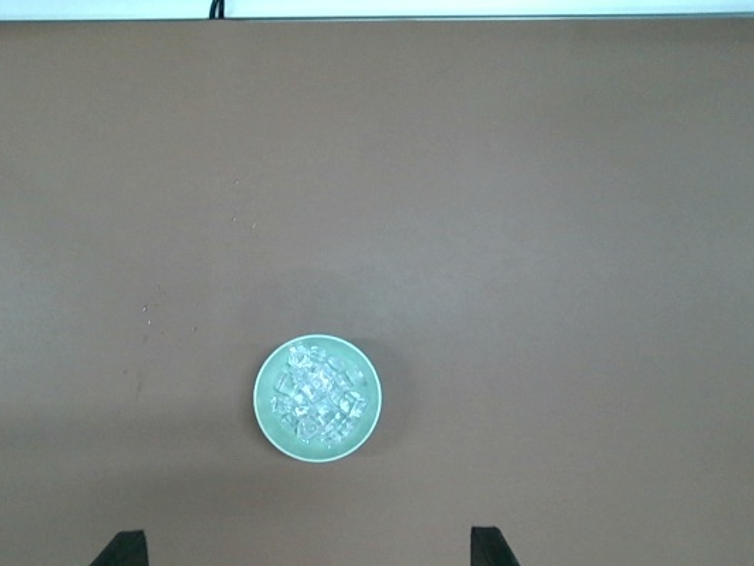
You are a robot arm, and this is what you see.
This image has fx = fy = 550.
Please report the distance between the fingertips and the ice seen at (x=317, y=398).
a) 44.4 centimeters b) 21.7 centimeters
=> a)
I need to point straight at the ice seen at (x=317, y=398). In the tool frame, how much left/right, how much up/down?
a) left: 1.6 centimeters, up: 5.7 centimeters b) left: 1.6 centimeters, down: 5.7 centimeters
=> b)
